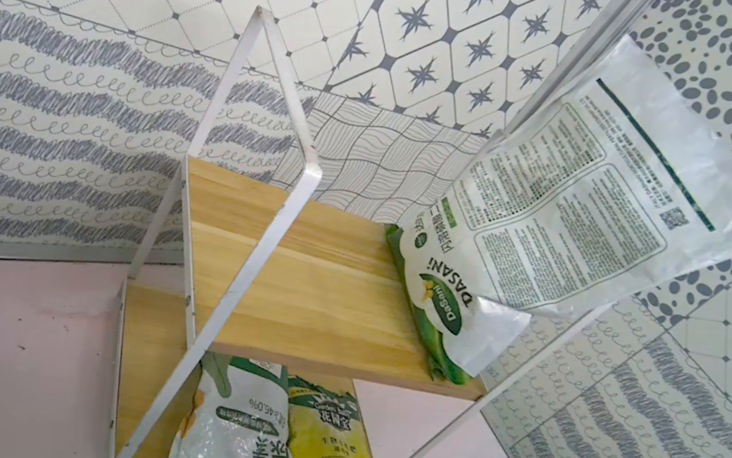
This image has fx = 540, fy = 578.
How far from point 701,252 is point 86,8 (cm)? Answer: I'd say 51.5 centimetres.
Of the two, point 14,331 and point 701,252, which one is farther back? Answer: That would be point 14,331.
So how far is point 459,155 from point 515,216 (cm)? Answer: ~42.8 centimetres
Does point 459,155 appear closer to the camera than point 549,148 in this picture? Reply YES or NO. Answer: NO
